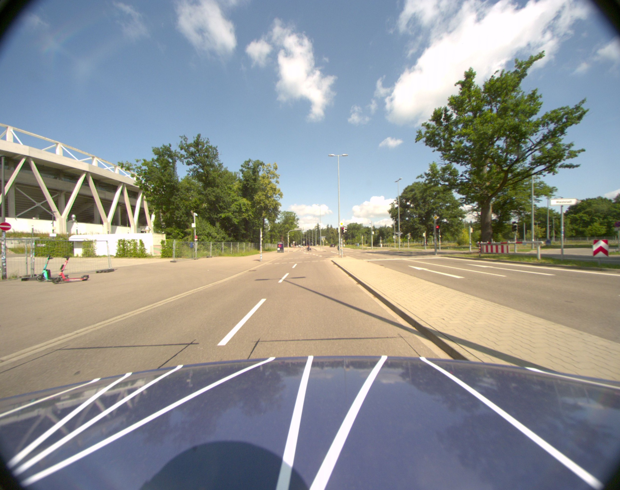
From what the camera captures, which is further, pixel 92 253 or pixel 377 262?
pixel 92 253

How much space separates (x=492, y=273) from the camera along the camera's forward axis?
10250 millimetres

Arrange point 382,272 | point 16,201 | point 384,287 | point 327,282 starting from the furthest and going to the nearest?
point 16,201 > point 382,272 > point 327,282 > point 384,287

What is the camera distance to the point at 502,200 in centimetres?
3547

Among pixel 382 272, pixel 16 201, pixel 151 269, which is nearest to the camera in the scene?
pixel 382 272

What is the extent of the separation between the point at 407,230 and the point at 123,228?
86.4m

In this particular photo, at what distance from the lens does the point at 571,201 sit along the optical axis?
11346mm

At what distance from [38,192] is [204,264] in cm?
7091

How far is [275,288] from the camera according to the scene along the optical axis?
8644 mm

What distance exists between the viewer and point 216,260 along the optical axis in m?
24.8

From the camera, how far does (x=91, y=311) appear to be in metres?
5.98

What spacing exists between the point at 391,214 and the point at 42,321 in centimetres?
7292

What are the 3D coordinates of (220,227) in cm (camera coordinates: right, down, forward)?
(-1376, -303, 3287)

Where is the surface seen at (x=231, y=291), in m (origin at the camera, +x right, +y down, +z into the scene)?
(-3.15, 1.73, 8.63)

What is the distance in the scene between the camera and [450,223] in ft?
193

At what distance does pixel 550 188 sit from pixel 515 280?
39532 mm

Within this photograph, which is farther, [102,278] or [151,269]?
[151,269]

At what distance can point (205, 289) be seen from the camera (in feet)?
30.1

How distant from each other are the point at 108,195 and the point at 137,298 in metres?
84.4

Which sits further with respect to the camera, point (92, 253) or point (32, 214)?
point (32, 214)

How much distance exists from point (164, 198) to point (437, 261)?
1802 inches

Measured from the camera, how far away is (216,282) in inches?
425

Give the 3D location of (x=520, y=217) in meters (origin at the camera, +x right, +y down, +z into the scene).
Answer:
(35.15, -4.99, 36.59)
